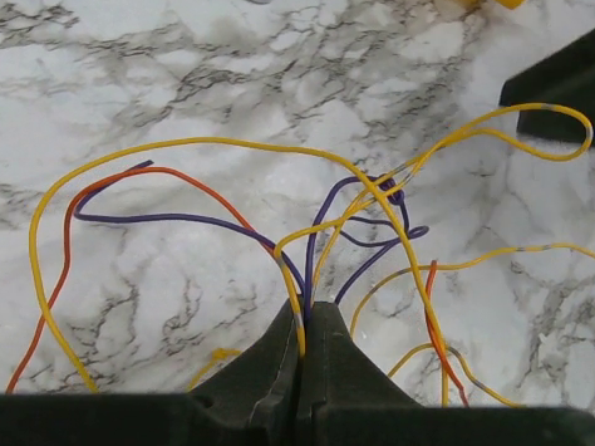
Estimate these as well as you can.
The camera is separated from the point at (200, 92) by 26.1 cm.
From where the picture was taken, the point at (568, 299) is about 34.5 cm away.
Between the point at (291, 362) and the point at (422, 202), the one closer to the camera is the point at (291, 362).
